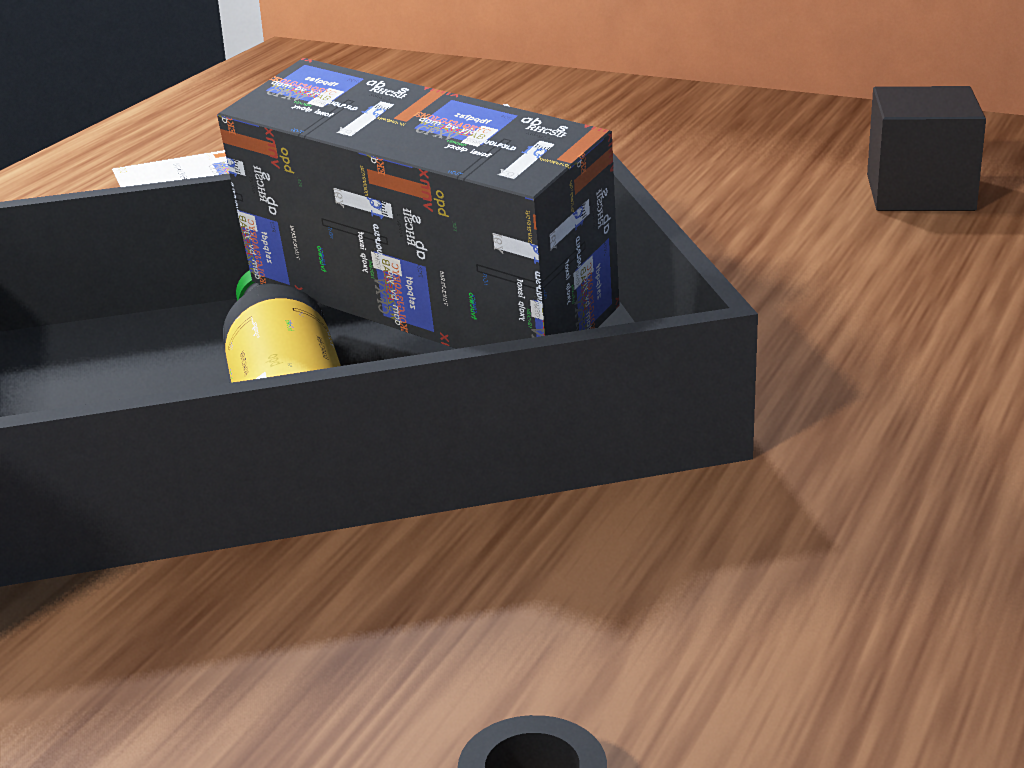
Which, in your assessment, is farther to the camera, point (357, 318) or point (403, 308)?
point (357, 318)

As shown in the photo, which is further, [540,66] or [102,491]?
[540,66]

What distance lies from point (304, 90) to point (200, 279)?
0.162 m

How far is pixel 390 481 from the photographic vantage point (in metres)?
0.695

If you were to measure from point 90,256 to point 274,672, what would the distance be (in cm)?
34.9

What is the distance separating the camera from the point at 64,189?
1.083 m

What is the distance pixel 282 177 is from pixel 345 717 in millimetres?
292

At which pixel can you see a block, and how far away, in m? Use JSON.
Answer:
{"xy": [925, 148], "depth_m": 0.967}

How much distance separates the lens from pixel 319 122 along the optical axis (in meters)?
0.754

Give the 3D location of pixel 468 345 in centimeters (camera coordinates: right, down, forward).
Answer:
(-2.1, -1.8, 76.2)

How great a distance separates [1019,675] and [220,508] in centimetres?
33.1

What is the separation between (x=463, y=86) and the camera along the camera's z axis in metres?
1.245

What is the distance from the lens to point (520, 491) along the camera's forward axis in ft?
2.341

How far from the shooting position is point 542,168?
70.3 centimetres

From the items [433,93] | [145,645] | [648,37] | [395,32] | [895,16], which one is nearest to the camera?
[145,645]

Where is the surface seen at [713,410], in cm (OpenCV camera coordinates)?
(9.1, 1.2, 71.9)

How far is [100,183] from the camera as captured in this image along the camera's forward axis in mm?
1090

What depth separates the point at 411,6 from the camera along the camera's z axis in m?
1.317
